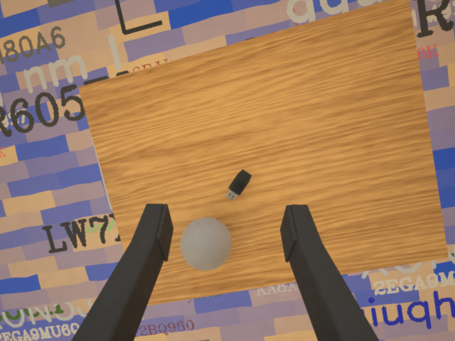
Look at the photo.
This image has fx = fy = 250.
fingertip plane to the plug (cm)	6.9
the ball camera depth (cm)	19.1
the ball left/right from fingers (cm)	left by 1.6
